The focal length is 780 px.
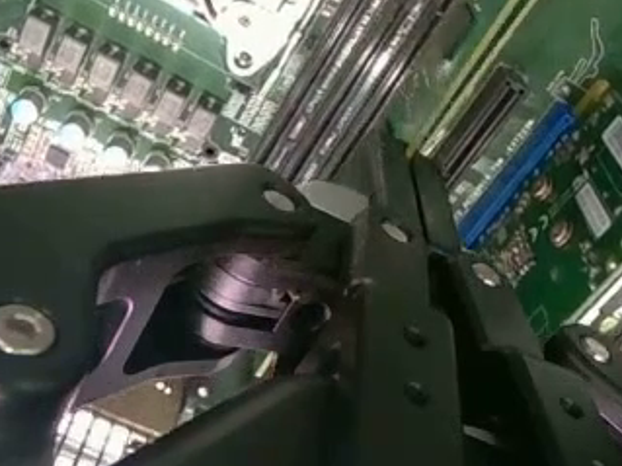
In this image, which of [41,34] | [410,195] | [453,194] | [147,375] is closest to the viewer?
[147,375]

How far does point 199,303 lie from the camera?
113mm

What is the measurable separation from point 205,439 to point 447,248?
0.072 m

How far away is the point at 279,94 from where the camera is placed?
225mm

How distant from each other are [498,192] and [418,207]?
0.295 feet

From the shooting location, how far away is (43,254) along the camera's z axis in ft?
0.276

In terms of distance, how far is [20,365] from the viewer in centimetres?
7.1

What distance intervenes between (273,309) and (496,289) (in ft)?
0.127

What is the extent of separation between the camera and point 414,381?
8.8 cm

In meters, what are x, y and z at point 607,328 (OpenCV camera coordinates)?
(0.069, 0.022, 0.177)

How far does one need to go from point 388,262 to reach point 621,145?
9.4 centimetres

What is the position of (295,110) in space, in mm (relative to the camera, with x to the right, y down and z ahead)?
(-4, -36, 227)

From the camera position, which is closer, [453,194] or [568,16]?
[568,16]

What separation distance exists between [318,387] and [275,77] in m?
0.147

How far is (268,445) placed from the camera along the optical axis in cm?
7.9

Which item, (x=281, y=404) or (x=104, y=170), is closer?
(x=281, y=404)

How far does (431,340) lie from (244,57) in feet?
0.463

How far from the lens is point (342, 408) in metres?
0.083

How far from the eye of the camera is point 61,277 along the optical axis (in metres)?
0.083

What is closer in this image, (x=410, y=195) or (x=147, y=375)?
(x=147, y=375)

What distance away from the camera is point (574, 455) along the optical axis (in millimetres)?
86

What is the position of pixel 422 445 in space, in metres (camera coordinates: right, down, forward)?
(0.011, 0.022, 0.078)

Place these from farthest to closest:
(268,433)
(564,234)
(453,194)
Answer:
(453,194) → (564,234) → (268,433)
